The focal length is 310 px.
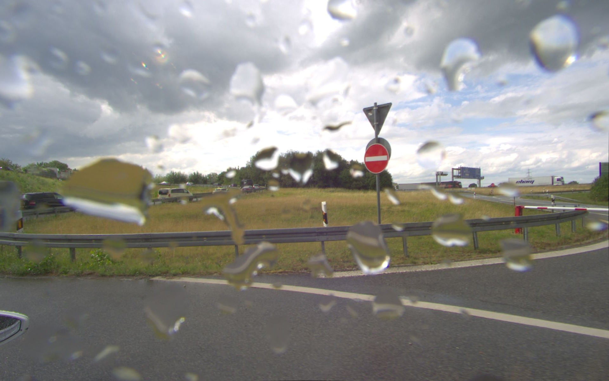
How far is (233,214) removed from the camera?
28.7m

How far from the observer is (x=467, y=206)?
26.0 m

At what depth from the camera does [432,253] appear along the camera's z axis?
795cm

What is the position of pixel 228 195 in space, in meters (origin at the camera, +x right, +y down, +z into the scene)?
(-12.18, -0.09, 49.67)

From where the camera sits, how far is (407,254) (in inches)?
288

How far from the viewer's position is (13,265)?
6.77m

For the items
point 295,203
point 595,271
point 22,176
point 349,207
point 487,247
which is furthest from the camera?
point 22,176

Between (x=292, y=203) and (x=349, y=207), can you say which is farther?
(x=292, y=203)

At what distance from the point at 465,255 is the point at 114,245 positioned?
323 inches

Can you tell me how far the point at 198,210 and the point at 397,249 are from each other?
25.5m

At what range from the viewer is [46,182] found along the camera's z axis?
66.7 m

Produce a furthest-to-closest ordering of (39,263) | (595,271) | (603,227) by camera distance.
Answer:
(603,227)
(39,263)
(595,271)

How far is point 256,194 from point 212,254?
5064cm

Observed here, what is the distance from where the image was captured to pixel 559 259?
6811 mm

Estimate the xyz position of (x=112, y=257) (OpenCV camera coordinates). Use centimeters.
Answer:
(-475, 144, 768)

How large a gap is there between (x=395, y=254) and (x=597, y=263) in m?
4.04

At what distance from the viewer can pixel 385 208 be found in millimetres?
29304

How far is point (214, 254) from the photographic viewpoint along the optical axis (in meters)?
9.29

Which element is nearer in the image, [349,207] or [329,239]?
[329,239]

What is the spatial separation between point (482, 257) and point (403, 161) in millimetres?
2773

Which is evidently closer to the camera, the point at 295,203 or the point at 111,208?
the point at 111,208

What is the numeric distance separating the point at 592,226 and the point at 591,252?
258 inches

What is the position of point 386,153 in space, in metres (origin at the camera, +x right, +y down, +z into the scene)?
(2.07, -1.05, 7.88)
